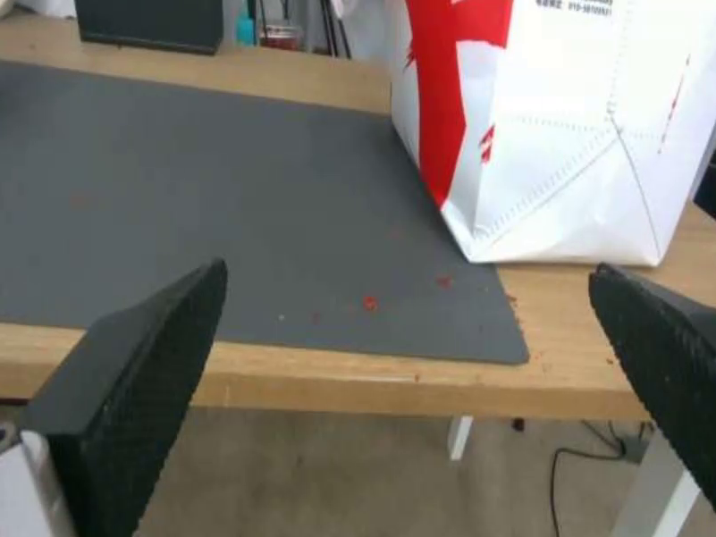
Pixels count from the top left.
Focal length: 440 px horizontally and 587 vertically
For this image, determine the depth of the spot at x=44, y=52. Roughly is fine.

That's 59cm.

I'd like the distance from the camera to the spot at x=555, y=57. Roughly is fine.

Looks like 28cm.

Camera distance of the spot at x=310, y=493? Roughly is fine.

The camera is 108cm from the spot at x=310, y=493.

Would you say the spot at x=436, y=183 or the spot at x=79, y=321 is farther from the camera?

It's the spot at x=436, y=183.

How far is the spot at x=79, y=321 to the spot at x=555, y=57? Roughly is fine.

It comes to 32cm.

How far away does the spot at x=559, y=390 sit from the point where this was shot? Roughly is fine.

23cm.

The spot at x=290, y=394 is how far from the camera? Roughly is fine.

It's 22cm away.

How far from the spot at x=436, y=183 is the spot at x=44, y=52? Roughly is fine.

About 57cm, straight-line.

